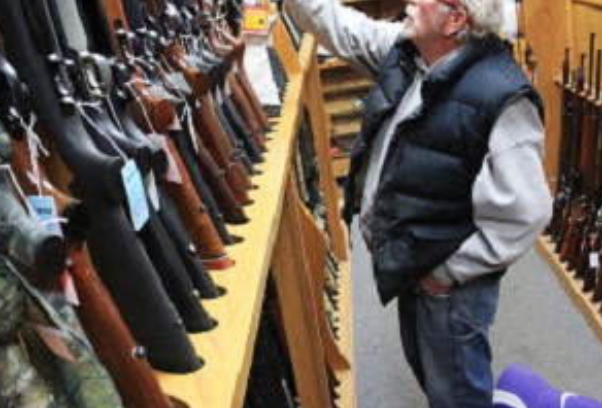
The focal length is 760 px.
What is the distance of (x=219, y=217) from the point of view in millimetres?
1094

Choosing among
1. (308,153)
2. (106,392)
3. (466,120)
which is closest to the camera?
(106,392)

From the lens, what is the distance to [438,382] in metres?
2.27

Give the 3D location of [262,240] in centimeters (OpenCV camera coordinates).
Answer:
(-6, 5, 110)

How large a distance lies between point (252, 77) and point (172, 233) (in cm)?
129

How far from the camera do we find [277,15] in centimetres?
257

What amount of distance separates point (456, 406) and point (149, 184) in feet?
5.51

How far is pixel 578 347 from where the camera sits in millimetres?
3337

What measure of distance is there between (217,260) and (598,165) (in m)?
3.08

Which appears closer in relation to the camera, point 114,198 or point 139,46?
point 114,198

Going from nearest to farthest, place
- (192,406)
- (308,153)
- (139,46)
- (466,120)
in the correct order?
(192,406) → (139,46) → (466,120) → (308,153)

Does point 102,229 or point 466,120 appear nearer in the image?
point 102,229

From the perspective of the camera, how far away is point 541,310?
369 cm

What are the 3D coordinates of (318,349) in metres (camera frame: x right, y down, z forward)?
(0.04, 0.32, 1.69)

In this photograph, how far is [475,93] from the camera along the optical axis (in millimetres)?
1995

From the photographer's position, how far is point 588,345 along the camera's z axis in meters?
3.34

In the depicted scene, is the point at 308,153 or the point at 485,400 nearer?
the point at 485,400

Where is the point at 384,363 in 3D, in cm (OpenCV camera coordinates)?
(36, 71, 339)

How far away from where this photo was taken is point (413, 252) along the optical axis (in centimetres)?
214

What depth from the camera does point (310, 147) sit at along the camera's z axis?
3.16m

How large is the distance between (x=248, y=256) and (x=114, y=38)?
0.34 m

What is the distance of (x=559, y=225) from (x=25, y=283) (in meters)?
3.99

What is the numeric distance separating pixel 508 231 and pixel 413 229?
0.82ft
